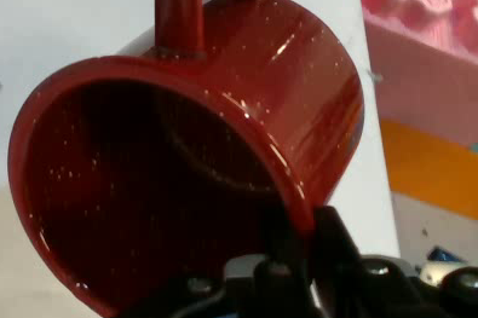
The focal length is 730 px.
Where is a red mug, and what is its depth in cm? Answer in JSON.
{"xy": [156, 152], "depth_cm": 25.4}
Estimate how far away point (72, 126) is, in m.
0.220
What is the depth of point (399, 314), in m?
0.115
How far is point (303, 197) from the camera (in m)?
0.169
